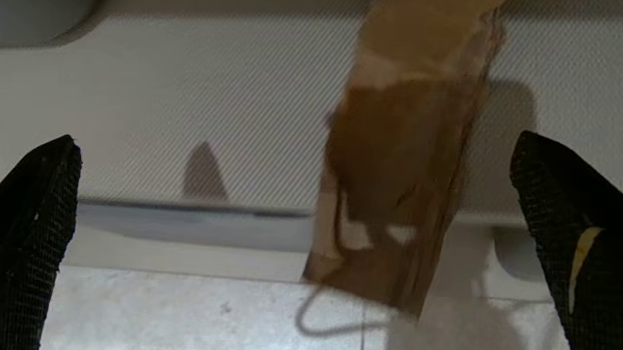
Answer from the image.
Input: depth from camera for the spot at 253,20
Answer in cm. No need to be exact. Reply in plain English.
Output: The spot at 253,20 lies at roughly 21 centimeters from the camera.
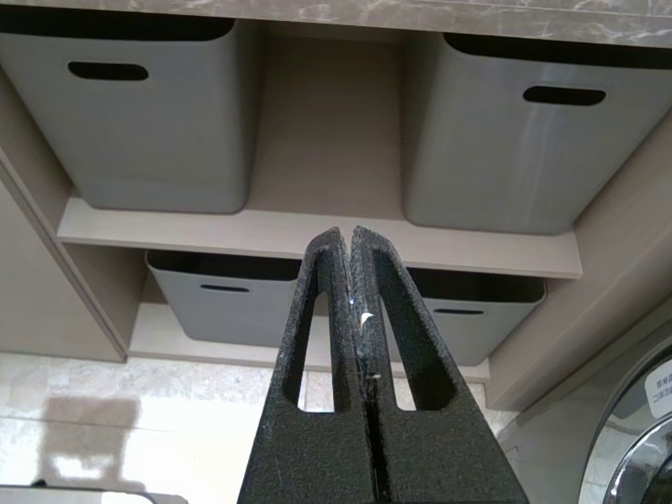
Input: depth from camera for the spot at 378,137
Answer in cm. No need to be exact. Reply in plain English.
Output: The spot at 378,137 lies at roughly 87 centimeters from the camera.
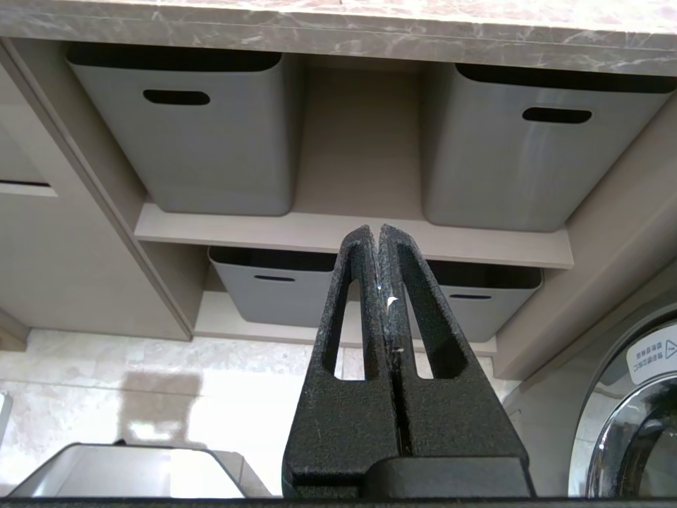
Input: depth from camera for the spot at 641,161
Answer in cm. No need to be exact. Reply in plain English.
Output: The spot at 641,161 lies at roughly 57 centimeters from the camera.
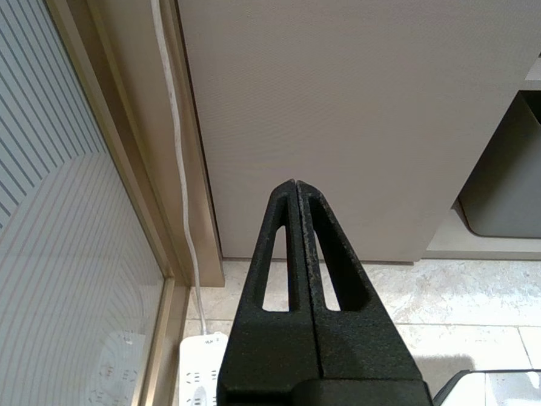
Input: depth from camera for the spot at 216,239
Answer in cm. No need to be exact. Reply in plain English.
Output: The spot at 216,239 lies at roughly 72 centimeters from the camera.
